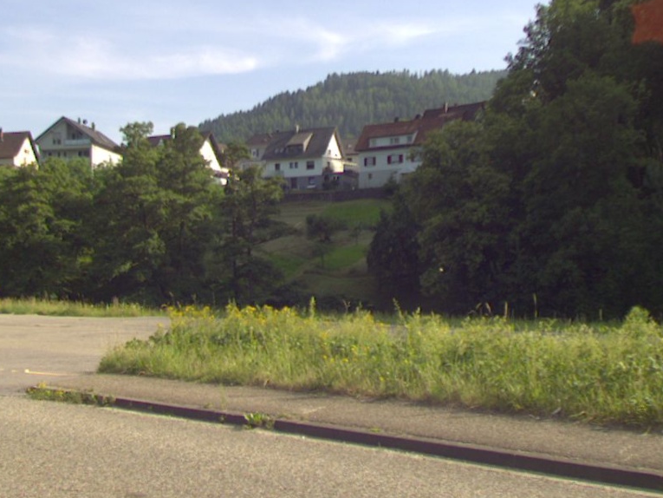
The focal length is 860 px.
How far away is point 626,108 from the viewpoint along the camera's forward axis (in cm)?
7058

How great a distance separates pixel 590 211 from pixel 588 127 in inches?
267

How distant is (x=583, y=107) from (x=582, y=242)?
36.5ft

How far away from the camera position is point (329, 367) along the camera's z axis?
9313 mm

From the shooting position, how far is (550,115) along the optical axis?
79643 millimetres

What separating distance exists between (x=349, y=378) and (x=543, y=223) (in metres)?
69.8

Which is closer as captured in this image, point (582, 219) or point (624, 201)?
point (582, 219)

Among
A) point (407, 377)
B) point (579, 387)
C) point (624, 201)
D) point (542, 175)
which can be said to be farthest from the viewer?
point (624, 201)

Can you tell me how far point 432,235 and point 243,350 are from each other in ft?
224

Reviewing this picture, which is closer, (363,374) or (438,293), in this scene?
(363,374)

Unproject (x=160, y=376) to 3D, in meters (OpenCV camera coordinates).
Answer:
(-2.09, 1.52, 10.42)

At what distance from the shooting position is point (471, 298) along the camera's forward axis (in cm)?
7979

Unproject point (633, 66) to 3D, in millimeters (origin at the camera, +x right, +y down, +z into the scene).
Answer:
(26371, -15511, 78173)

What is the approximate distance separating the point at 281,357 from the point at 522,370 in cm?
316

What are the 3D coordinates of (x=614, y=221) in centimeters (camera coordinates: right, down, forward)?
(2197, -206, 6955)

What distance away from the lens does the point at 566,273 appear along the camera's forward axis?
68.9 m

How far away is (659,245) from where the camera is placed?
71500mm

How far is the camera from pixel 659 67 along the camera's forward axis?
78.4m

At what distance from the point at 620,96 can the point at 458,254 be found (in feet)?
60.3

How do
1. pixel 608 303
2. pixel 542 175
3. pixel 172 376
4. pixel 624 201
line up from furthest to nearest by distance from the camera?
pixel 624 201 → pixel 542 175 → pixel 608 303 → pixel 172 376

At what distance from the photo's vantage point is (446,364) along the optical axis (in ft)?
29.7

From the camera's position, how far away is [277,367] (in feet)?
32.7

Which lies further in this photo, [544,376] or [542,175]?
[542,175]
